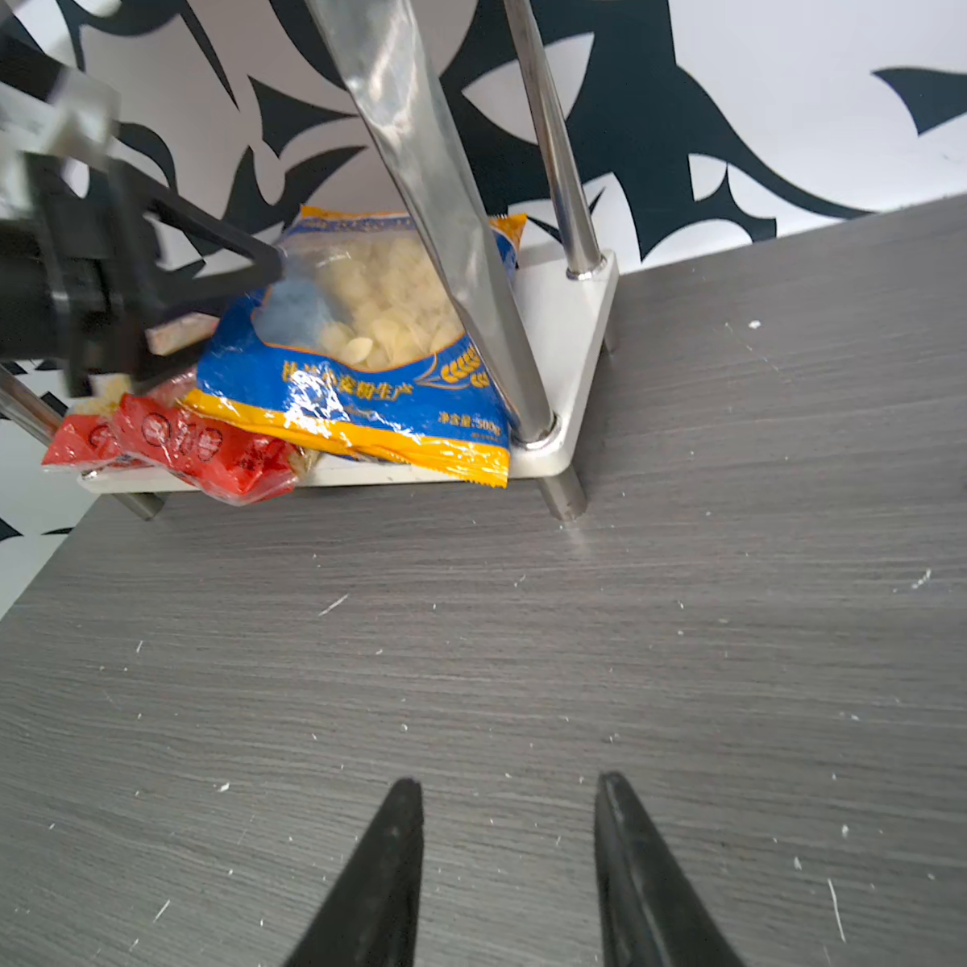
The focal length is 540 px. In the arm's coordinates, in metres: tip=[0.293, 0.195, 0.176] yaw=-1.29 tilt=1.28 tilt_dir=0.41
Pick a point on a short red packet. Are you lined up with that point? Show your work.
Short red packet: pixel (209, 448)
Going straight down, the gripper lands at: (686, 941)
Error right in the picture ≈ -0.232 m
Error up in the picture ≈ 0.240 m
Picture right, in the arm's axes = (cos(yaw), sin(yaw)) = (cos(-1.29), sin(-1.29)) = (0.277, -0.961)
Picture up, in the arm's axes = (-sin(yaw), cos(yaw)) = (0.961, 0.277)
Move = error right × picture right + error up × picture up = -0.232 × (0.277, -0.961) + 0.240 × (0.961, 0.277) = (0.166, 0.289) m
Target = tip + move = (0.293, 0.195) + (0.166, 0.289) = (0.459, 0.484) m
Length of the move = √(0.166² + 0.289²) = 0.333 m
Lined up (within 0.02 m)? 0.333 ≥ 0.02, so no
